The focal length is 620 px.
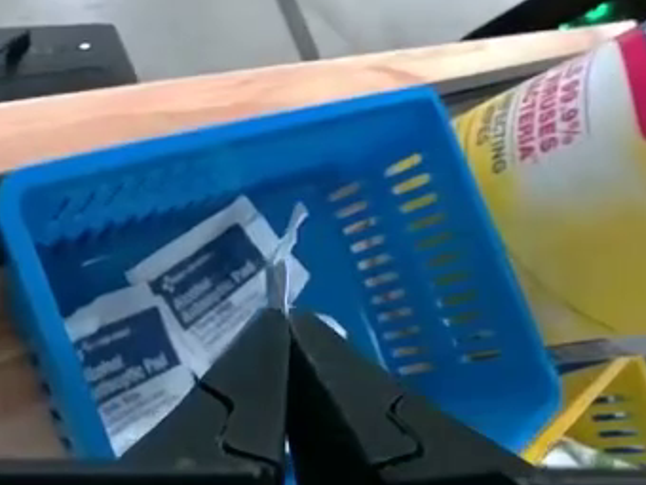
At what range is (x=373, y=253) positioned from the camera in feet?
0.78

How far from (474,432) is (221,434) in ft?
0.09

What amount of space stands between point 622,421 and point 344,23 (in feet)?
5.42

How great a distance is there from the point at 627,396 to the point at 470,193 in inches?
4.60

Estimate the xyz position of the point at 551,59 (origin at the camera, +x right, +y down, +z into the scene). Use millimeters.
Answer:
(126, -103, 366)

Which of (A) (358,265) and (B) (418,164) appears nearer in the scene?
(B) (418,164)

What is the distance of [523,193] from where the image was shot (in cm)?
21.0

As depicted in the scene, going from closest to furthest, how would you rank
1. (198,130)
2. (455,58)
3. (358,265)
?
(198,130), (358,265), (455,58)

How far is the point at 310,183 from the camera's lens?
236mm

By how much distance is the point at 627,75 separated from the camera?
19.1 centimetres

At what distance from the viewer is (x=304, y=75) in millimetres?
260

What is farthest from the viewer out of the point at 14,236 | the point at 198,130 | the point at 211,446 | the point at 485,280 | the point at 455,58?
the point at 455,58

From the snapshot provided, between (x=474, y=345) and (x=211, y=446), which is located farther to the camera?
(x=474, y=345)

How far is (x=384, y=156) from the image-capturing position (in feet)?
0.74

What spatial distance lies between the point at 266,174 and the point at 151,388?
76 millimetres

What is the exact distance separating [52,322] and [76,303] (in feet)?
0.18

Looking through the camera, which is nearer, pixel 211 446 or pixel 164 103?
pixel 211 446

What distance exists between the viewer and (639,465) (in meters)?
0.27

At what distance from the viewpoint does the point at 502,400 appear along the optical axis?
21.7cm

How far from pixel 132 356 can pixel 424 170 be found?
0.384 ft

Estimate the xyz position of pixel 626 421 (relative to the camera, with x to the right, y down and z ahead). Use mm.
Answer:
(120, 72, 266)

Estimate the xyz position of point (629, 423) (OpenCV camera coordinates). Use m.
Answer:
(0.121, 0.072, 0.265)

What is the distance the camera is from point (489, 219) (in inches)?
8.40
